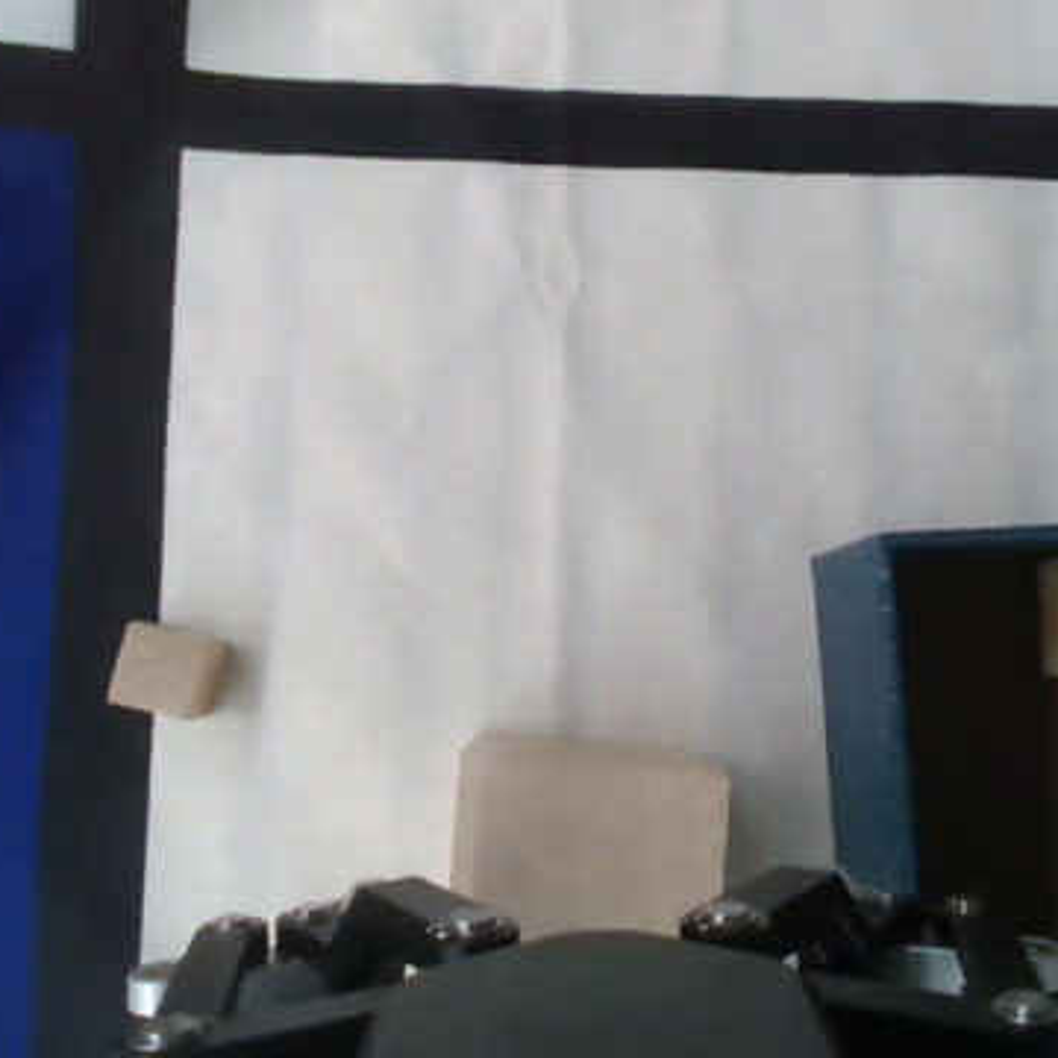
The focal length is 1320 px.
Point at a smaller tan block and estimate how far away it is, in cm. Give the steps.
Pixel: (166, 671)
Edges: (119, 660), (216, 684)
Apparent span = √((216 − 119)² + (684 − 660)²) = 100 px
Real span ≈ 2.3 cm
Depth = focal length × real span ÷ apparent span = 1320 × 2.3 ÷ 100 = 30.4 cm
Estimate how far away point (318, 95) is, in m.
0.35
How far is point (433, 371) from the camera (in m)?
0.35
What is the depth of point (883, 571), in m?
0.28
